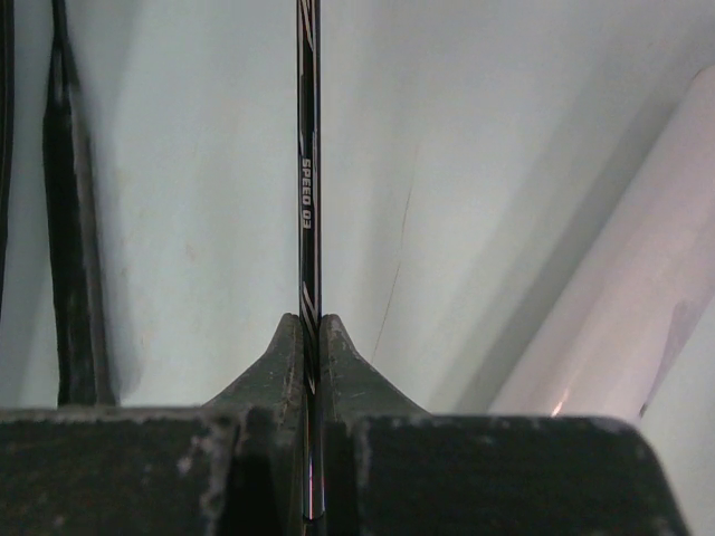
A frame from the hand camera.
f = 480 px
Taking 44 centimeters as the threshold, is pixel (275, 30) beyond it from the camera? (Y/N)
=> N.
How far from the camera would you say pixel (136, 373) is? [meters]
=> Approx. 0.255 meters.
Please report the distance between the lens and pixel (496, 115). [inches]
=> Approx. 12.4 inches.
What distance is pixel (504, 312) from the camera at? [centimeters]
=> Approx. 30.8 centimeters.
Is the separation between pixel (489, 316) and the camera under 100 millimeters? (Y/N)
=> N.
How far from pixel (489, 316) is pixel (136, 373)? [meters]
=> Approx. 0.211 meters.
